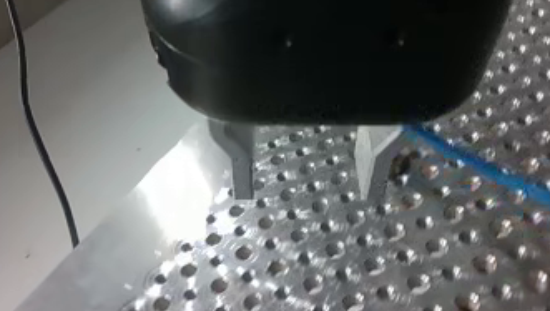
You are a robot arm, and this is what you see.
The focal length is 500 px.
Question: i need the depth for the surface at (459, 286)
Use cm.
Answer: 20.8 centimetres

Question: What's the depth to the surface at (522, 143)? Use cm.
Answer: 25.2 centimetres

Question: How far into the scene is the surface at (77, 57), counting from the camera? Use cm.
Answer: 203.4 centimetres

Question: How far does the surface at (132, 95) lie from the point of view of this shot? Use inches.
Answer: 67.9 inches

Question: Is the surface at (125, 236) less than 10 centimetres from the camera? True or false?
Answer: false

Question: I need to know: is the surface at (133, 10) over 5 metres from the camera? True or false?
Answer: false

